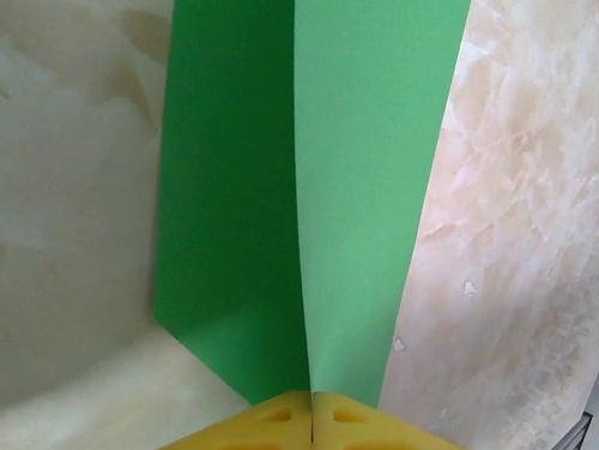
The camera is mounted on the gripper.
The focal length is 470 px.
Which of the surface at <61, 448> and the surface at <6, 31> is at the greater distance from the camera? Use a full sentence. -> Comparing how far the surface at <61, 448> and the surface at <6, 31> are from the camera, the farther is the surface at <61, 448>.
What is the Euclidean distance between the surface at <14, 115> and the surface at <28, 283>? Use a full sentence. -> The Euclidean distance from the surface at <14, 115> to the surface at <28, 283> measures 0.029 meters.
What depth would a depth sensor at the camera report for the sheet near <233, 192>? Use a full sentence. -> The depth of the sheet near <233, 192> is 0.081 meters.
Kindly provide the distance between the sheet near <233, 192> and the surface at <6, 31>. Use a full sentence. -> As the crow flies, the sheet near <233, 192> to the surface at <6, 31> is 0.041 meters.
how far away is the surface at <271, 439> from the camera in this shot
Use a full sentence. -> The surface at <271, 439> appears at a camera distance of 0.071 meters.
